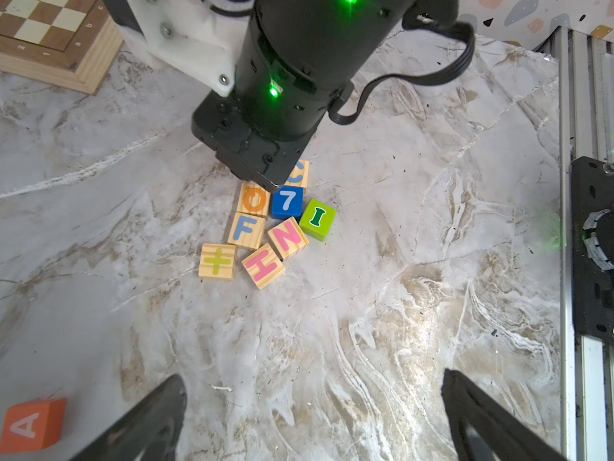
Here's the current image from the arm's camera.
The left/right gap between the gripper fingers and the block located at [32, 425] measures 211 mm to the left.
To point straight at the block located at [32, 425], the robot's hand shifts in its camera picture down.
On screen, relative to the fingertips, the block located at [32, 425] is lower.
